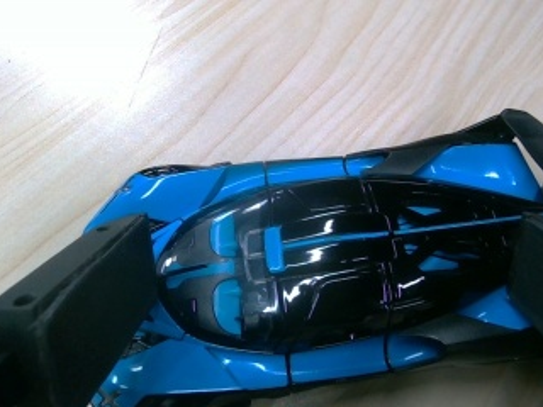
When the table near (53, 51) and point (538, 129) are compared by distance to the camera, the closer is point (538, 129).
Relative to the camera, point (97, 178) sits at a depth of 5.4 inches.
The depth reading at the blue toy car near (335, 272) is 3.4 inches.
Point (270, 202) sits 3.9 inches from the camera.
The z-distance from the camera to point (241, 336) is 3.5 inches.
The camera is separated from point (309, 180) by 4.1 inches.
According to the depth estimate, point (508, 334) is 3.3 inches from the camera.
